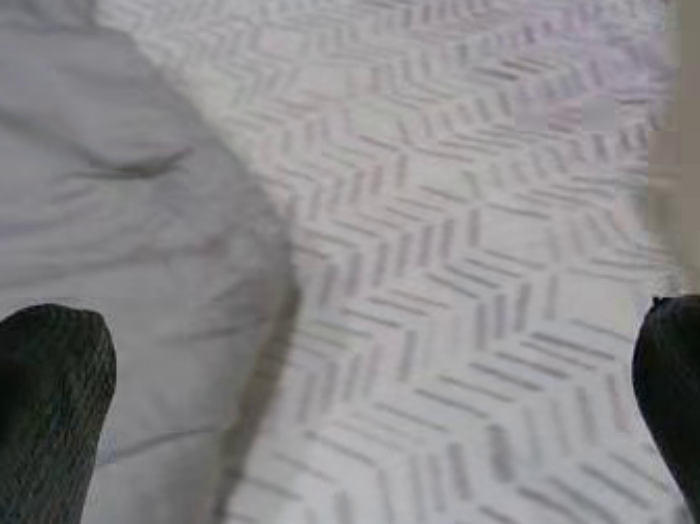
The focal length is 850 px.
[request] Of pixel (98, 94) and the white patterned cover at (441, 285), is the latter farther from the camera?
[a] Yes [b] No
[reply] b
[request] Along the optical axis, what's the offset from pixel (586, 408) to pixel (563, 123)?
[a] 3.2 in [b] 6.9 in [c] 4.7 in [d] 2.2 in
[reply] b
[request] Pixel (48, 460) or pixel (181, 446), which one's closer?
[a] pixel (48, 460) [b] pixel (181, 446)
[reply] a
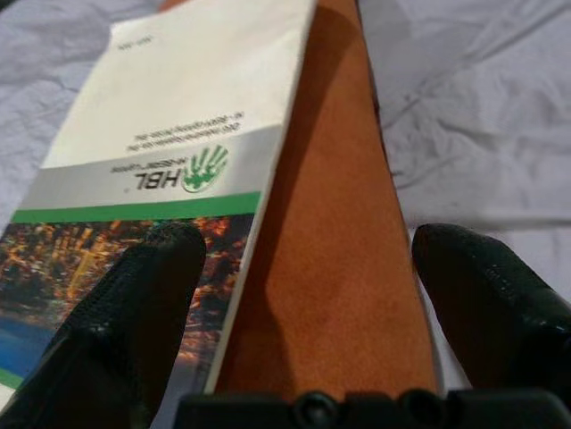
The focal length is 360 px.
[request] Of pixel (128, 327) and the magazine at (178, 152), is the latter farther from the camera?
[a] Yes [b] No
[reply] a
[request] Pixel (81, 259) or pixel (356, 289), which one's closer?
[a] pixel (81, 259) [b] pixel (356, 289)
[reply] b
